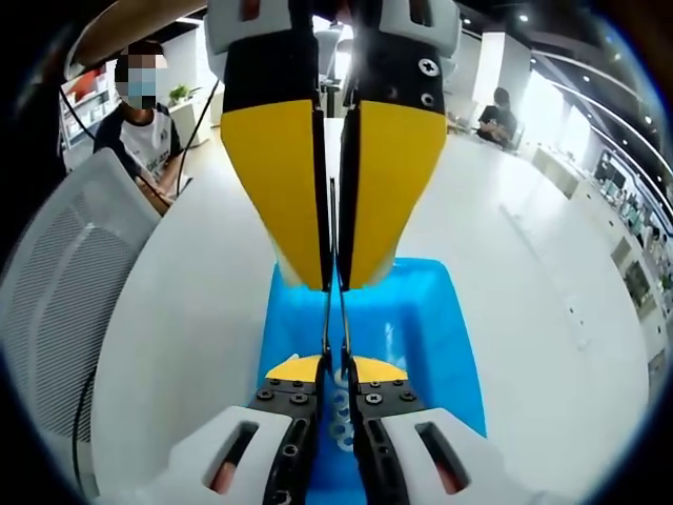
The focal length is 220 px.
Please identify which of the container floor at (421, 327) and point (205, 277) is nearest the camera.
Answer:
the container floor at (421, 327)
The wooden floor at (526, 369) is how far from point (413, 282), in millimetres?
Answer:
no wooden floor in this image
